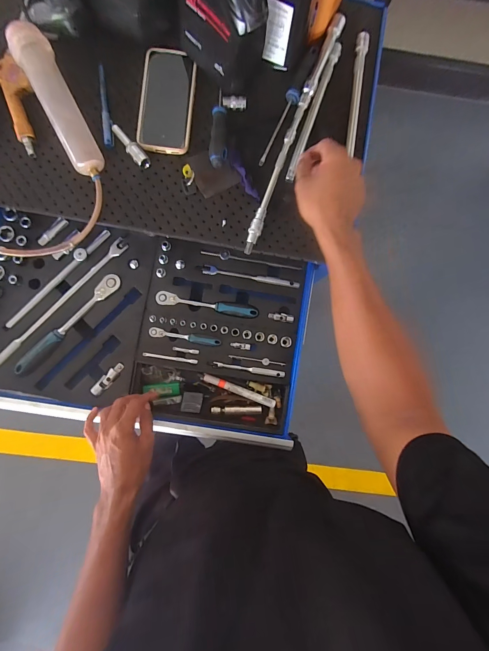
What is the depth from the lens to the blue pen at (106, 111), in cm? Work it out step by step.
Opposite edges: (102, 64), (109, 148)
Physical size across the line of sight ~ 13.9 cm
Apparent size = sqrt((109 - 102)**2 + (148 - 64)**2) = 84 px
Focal length ~ 310 px
Depth = focal length * physical size / apparent size = 310 * 13.9 / 84 = 51.3 cm
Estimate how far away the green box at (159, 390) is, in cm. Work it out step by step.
Opposite edges: (142, 392), (180, 388)
Physical size across the line of sight ~ 7.3 cm
Apparent size = sqrt((180 - 142)**2 + (392 - 388)**2) = 38 px
Depth = focal length * physical size / apparent size = 310 * 7.3 / 38 = 59.6 cm
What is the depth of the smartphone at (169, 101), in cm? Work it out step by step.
Opposite edges: (172, 49), (160, 153)
Physical size across the line of sight ~ 17.4 cm
Apparent size = sqrt((172 - 160)**2 + (153 - 49)**2) = 105 px
Depth = focal length * physical size / apparent size = 310 * 17.4 / 105 = 51.4 cm
